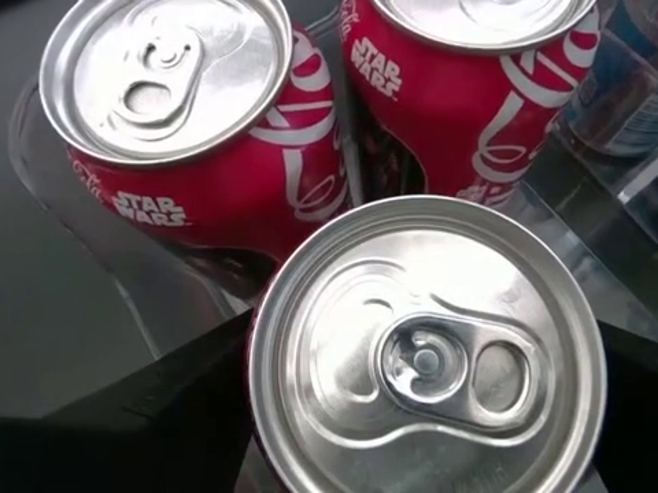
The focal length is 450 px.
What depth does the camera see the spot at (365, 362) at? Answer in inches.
2.7 inches
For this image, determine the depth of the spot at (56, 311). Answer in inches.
8.6 inches
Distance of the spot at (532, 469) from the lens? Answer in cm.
6.3 centimetres
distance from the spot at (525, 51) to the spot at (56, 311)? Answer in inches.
8.9 inches
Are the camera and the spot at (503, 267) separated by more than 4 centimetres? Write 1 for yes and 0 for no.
1
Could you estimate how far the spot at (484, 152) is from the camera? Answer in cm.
10.7 centimetres
